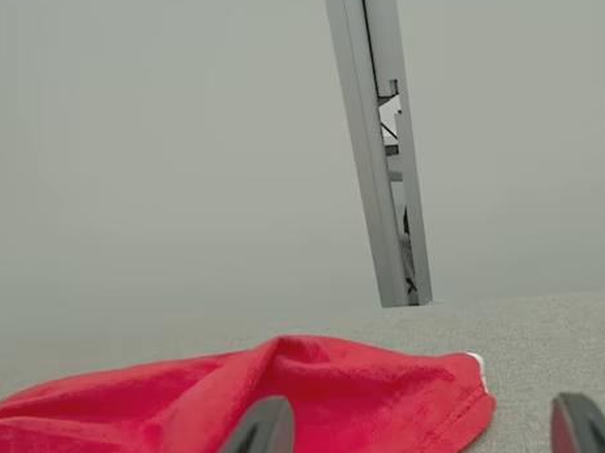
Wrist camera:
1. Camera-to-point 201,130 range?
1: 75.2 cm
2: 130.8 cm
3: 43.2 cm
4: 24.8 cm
1
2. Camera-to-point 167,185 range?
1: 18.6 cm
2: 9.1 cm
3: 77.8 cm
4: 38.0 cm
3
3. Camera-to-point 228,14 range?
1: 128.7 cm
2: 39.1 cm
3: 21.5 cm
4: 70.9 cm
4
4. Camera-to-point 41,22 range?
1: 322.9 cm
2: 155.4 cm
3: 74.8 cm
3
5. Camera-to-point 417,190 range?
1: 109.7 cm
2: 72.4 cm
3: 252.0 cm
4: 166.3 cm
2
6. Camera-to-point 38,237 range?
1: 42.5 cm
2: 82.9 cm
2
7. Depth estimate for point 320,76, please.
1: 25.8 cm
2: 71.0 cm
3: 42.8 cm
2
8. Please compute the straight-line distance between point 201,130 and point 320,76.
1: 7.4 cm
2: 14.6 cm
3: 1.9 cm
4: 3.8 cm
2
